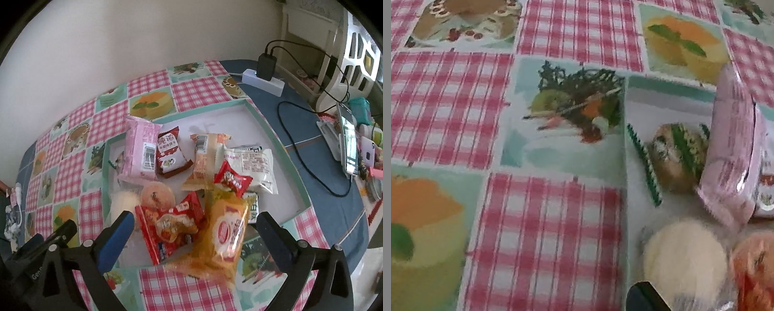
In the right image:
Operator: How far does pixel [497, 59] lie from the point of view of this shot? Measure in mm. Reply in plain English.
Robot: Looks like 283 mm.
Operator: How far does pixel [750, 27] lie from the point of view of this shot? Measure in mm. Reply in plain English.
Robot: Looks like 392 mm.
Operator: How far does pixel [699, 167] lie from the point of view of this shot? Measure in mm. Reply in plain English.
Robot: Looks like 226 mm.
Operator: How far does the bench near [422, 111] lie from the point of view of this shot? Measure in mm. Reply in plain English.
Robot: Looks like 242 mm.
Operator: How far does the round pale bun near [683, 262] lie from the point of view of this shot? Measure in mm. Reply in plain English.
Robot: Looks like 166 mm.
